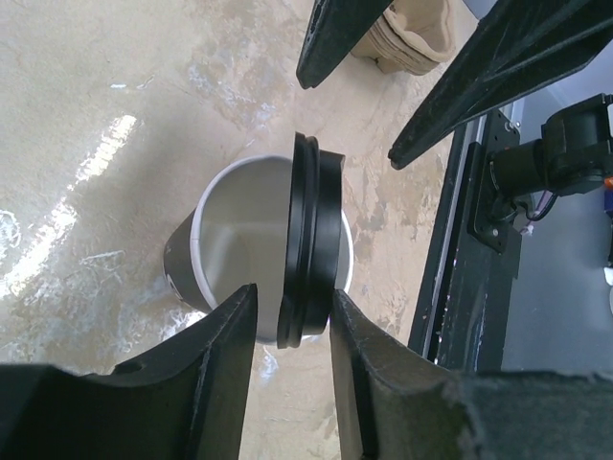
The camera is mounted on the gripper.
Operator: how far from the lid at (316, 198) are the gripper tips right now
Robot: Around 0.040m.
